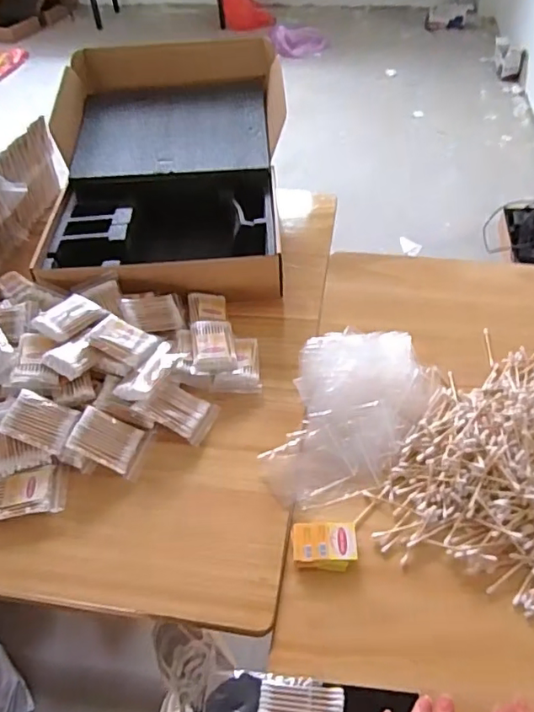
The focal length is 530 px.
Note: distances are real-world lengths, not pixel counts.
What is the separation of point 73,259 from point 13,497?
1.246 feet

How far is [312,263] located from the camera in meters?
0.875

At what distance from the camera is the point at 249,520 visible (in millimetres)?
576

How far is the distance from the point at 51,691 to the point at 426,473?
824mm

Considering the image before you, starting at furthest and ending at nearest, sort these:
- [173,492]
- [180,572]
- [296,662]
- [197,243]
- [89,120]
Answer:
1. [89,120]
2. [197,243]
3. [173,492]
4. [180,572]
5. [296,662]

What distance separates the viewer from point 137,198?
35.93 inches

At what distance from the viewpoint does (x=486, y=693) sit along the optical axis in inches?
18.52

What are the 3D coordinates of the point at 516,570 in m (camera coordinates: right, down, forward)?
(0.248, 0.214, 0.530)

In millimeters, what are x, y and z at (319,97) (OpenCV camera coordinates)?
(260, -1277, 2609)

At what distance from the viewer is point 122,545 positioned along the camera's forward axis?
0.565 metres

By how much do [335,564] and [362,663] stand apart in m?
0.088

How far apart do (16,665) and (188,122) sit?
103.4 cm

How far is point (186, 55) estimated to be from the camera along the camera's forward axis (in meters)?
1.149

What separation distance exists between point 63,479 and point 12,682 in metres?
0.525

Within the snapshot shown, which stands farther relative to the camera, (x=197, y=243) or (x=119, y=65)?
(x=119, y=65)

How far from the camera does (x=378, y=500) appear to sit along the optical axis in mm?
589

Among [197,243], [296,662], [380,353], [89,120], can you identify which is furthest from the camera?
[89,120]

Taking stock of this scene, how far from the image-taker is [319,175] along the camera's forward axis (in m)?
2.145

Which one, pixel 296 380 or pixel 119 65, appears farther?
pixel 119 65

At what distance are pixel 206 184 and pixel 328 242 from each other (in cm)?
23.3

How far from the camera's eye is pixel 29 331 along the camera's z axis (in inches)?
27.68

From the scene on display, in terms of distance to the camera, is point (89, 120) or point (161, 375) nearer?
point (161, 375)

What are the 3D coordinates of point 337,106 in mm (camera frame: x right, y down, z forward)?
(342, -1211, 2567)
